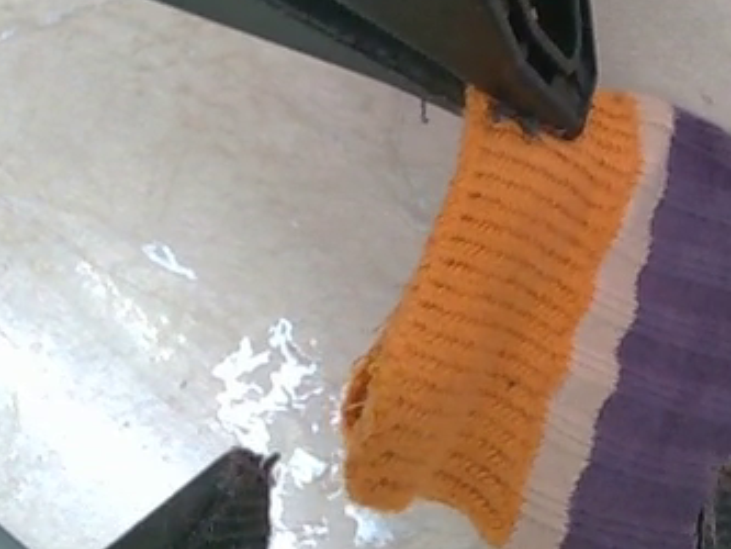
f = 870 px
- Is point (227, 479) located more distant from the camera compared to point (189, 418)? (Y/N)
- N.
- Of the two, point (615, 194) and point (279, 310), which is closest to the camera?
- I'd say point (615, 194).
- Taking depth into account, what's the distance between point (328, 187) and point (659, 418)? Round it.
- Around 8 centimeters, point to point.
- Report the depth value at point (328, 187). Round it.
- 18 centimeters, roughly.
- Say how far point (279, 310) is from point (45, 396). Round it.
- It's about 5 centimeters.
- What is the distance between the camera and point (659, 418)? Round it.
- Roughly 16 centimeters.
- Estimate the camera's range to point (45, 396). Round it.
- Maybe 18 centimeters.
